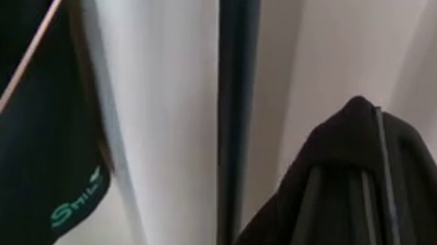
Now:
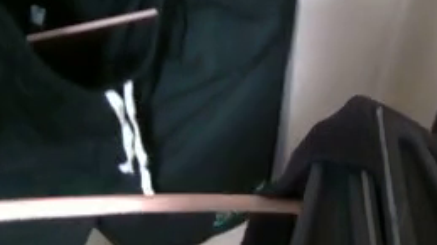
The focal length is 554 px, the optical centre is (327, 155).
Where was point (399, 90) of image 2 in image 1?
hidden
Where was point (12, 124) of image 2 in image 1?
out of view
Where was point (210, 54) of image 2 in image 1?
out of view
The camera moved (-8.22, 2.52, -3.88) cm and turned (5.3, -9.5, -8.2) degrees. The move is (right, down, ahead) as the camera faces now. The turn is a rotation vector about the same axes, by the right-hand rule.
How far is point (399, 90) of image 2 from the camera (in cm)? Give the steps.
In image 1: hidden, so can't triangulate
Estimated depth ~ 67.6 cm
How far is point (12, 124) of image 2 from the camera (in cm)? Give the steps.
In image 1: out of view, so can't triangulate
Estimated depth ~ 42.9 cm
